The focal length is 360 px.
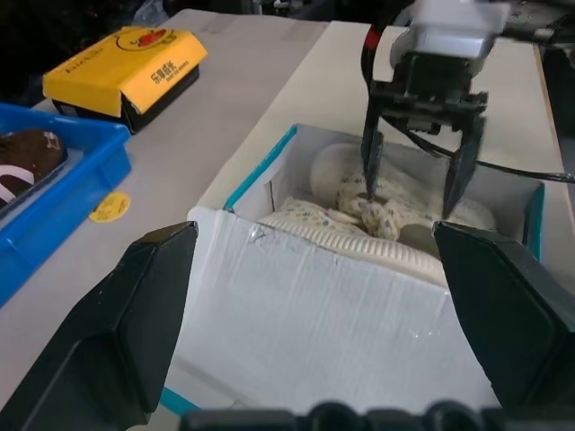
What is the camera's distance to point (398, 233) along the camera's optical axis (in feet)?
0.861

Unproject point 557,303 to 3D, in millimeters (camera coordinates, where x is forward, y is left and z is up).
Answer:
(61, -48, -15)

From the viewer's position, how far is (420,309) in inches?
7.97

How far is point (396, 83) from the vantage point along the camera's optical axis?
0.239 metres

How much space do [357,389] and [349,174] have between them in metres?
0.169

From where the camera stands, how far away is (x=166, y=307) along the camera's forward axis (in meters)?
0.077

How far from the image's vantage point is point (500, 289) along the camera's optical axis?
0.236 ft

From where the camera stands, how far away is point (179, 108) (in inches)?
20.77

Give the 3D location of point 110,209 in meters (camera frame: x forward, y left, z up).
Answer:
(0.395, 0.194, 0.011)

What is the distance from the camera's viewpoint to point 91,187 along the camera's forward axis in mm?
381

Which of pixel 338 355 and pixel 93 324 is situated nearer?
pixel 93 324

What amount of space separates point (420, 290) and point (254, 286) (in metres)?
0.102

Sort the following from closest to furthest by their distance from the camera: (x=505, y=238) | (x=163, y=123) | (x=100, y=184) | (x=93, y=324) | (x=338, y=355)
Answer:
(x=93, y=324) → (x=505, y=238) → (x=338, y=355) → (x=100, y=184) → (x=163, y=123)

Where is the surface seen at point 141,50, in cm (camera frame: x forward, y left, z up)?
(50.8, 20.8, 24.4)

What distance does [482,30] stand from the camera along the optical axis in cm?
19.1

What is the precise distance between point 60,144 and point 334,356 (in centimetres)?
39.1

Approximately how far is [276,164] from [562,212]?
27.0 centimetres

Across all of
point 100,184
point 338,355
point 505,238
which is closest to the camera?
point 505,238

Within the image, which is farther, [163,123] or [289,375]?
[163,123]

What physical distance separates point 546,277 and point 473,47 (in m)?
0.180

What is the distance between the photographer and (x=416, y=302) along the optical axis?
20.4 centimetres

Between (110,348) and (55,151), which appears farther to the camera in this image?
(55,151)

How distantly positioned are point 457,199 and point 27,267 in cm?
38.0
